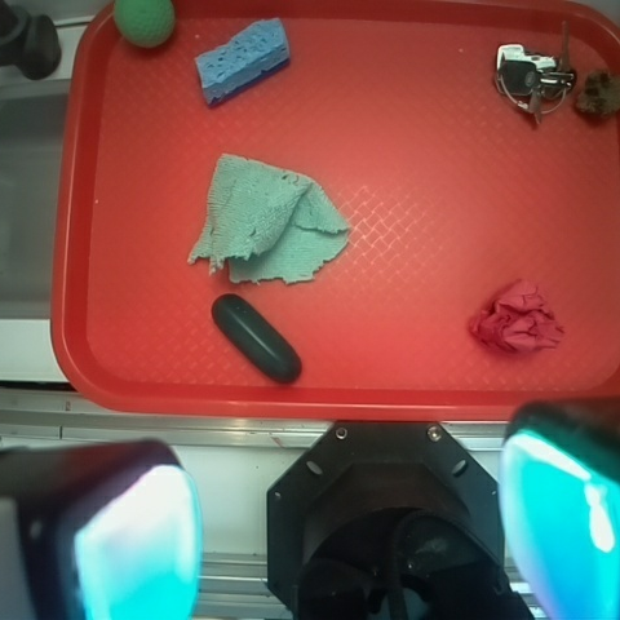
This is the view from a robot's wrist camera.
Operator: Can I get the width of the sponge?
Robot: Roughly 3.0 cm.
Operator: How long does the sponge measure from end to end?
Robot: Roughly 6.5 cm.
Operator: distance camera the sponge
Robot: Roughly 27.8 cm.
